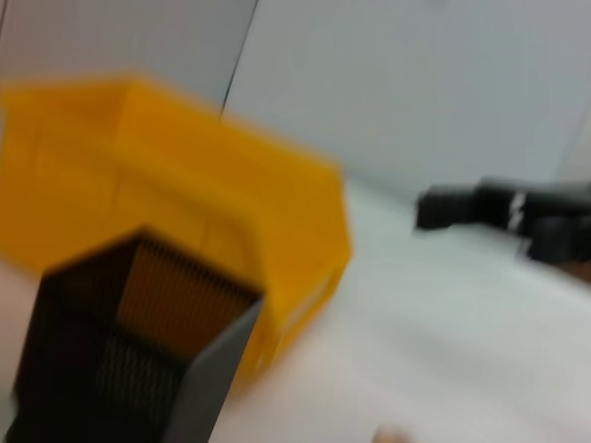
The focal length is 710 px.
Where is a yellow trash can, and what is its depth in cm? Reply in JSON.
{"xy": [105, 157], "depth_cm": 42.2}
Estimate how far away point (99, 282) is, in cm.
33.8
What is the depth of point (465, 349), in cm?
61.0
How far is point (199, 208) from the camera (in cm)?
40.2
